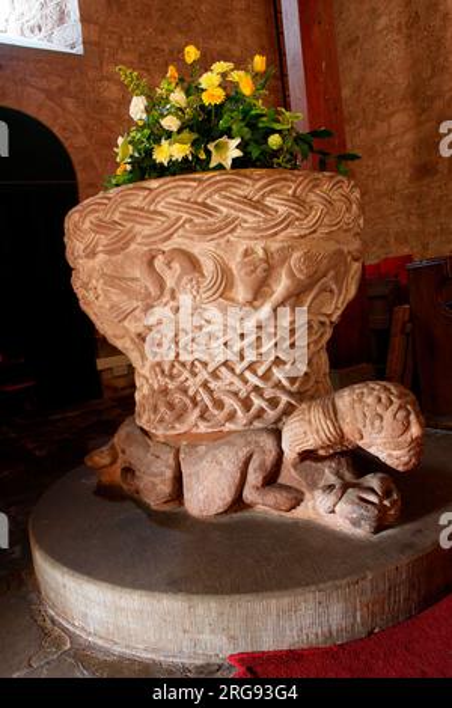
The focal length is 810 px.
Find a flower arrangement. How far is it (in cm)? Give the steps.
Position in the image: (211, 124)
Edge pixels: (121, 136), (356, 157)
Span in pixels = √((356 − 121)² + (157 − 136)²) = 236 px
Physical span ≈ 62.0 cm
Distance = focal length × physical span / span in pixels = 810 × 62.0 / 236 = 212.8 cm
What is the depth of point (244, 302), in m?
2.027
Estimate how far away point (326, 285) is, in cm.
212.2
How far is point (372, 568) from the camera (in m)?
1.737
